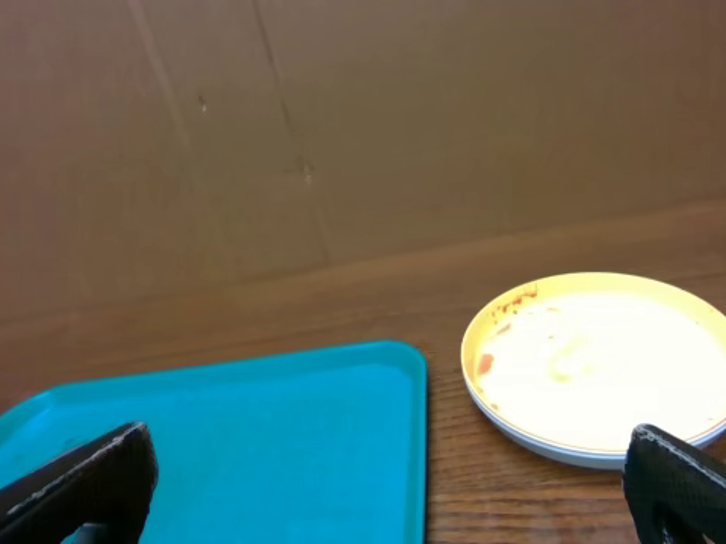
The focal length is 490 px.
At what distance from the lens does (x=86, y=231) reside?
0.693 meters

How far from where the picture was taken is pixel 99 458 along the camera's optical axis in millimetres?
80

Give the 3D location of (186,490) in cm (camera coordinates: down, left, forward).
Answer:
(15.4, 12.3, 35.0)

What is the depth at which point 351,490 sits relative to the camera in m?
0.312

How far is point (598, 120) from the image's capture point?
1.730 ft

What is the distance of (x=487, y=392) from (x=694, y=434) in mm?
126

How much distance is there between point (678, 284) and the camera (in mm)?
417

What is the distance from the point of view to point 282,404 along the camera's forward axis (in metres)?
0.412

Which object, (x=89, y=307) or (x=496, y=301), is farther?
(x=89, y=307)

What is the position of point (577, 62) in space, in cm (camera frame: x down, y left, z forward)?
(-22.3, -22.8, 50.7)

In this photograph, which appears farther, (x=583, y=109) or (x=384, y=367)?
(x=583, y=109)

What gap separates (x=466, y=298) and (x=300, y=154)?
270 mm

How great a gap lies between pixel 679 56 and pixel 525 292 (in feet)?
1.035

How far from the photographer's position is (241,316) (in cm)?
58.5

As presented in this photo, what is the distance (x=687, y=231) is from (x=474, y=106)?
262 mm

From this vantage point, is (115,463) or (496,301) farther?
(496,301)

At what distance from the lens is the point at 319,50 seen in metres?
0.544

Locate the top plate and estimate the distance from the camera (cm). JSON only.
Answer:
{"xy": [607, 363], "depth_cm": 34.0}
